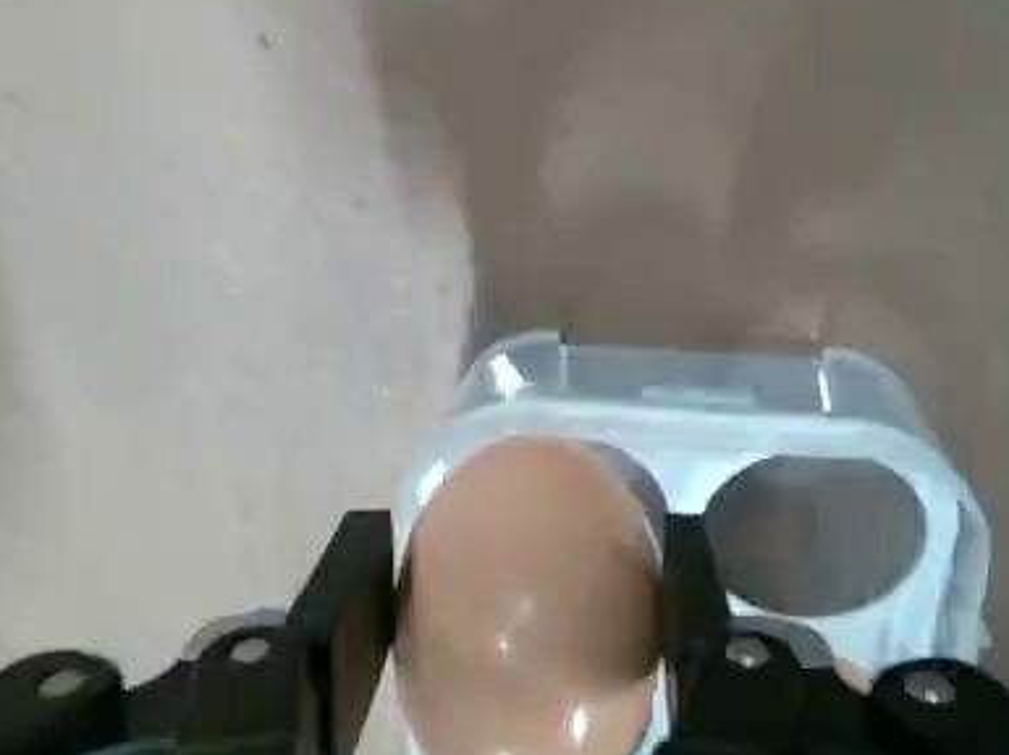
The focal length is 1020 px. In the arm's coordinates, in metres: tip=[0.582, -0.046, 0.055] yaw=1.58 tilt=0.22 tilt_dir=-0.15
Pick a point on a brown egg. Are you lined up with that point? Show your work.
Brown egg: at (525, 564)
Going straight down, the gripper lands at: (529, 561)
Gap right in the picture: about 0.001 m
Gap up in the picture: about 0.011 m
Picture right, in the arm's axes = (cos(yaw), sin(yaw)) = (cos(1.58), sin(1.58)) = (-0.009, 1.000)
Picture up, in the arm's axes = (-sin(yaw), cos(yaw)) = (-1.000, -0.009)
Move = gap right * picture right + gap up * picture up = 0.001 * (-0.009, 1.000) + 0.011 * (-1.000, -0.009) = (-0.011, 0.001) m
Goal = tip + move = (0.582, -0.046) + (-0.011, 0.001) = (0.571, -0.045) m
Length of the move = sqrt((-0.011)^2 + 0.001^2) = 0.011 m
Lined up (within 0.02 m)? 0.011 < 0.02, so yes
